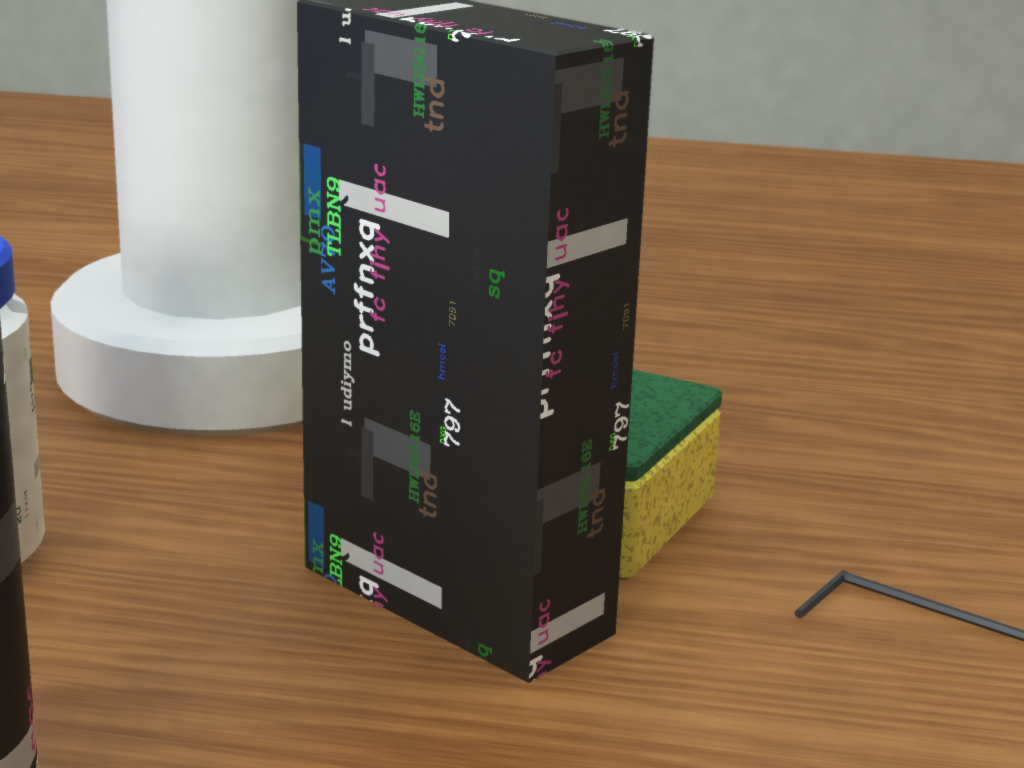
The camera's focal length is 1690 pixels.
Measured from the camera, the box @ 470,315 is 42.2 centimetres away.
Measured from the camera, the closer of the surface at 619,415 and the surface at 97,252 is the surface at 619,415.
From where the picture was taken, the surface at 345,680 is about 44.3 centimetres away.
